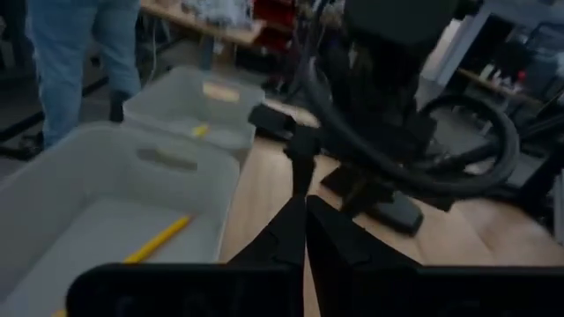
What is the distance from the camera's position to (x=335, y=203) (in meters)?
0.395

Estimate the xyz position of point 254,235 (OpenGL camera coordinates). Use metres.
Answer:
(-0.031, -0.079, -0.304)

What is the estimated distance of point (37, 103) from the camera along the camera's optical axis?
171.1 centimetres

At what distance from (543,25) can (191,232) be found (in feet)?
14.305

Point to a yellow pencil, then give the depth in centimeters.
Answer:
(159,238), 25.3 centimeters

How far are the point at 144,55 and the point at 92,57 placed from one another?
0.420m

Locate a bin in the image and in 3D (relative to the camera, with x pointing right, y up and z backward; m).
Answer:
[107, 211], at (-0.164, -0.047, -0.263)

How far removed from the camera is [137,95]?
1.041 ft

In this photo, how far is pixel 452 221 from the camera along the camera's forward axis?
1.486 ft

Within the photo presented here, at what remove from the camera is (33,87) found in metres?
1.837

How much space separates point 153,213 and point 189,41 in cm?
384.3

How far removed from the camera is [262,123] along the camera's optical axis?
9.57 inches

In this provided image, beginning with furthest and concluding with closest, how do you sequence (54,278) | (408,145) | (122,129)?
1. (122,129)
2. (54,278)
3. (408,145)

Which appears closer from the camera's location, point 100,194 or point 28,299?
point 28,299

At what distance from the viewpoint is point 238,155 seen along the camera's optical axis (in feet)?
0.985

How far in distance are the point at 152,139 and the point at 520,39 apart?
438.7cm

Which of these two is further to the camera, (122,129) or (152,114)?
(152,114)

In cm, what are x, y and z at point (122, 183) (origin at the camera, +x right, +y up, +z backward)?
(-15.5, -2.2, -27.2)

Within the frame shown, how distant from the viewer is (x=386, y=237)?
1.210 ft
